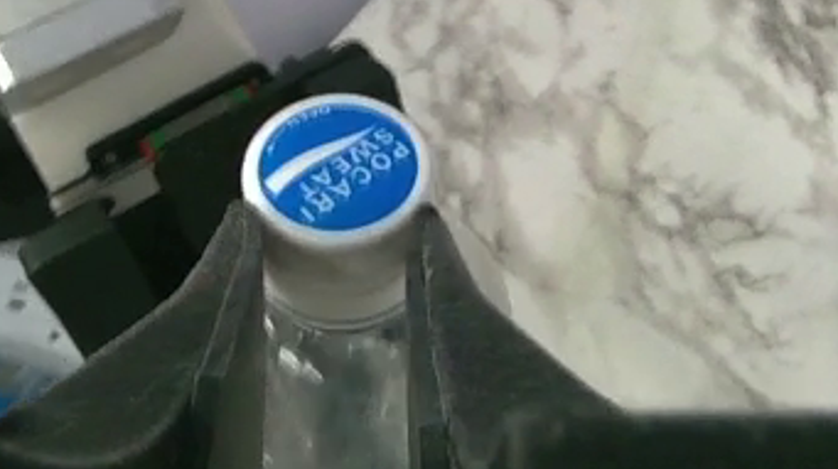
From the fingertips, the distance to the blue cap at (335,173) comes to 11 millimeters.
